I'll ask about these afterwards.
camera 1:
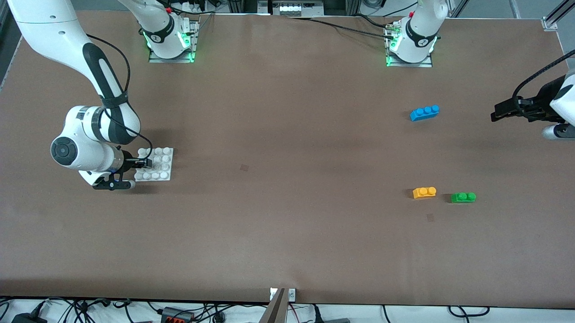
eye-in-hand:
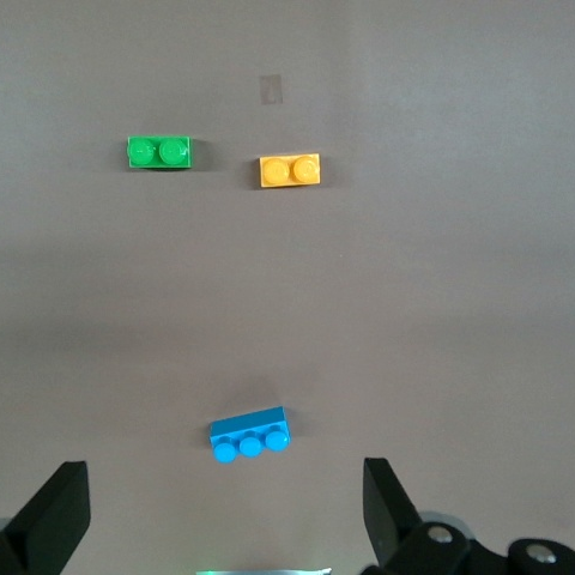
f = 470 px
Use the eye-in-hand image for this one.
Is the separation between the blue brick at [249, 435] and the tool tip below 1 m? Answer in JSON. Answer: {"answer": true}
